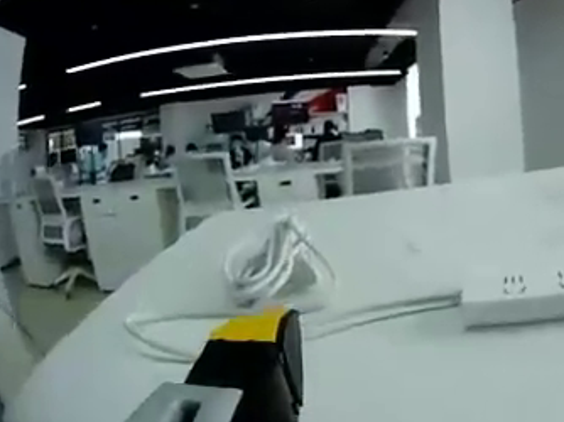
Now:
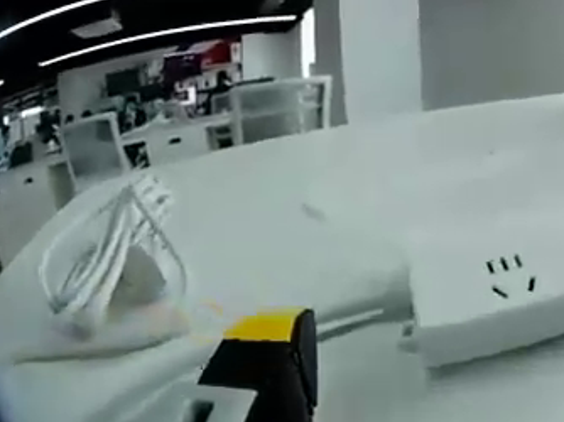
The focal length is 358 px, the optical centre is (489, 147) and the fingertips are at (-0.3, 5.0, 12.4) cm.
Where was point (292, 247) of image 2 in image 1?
[400, 267]
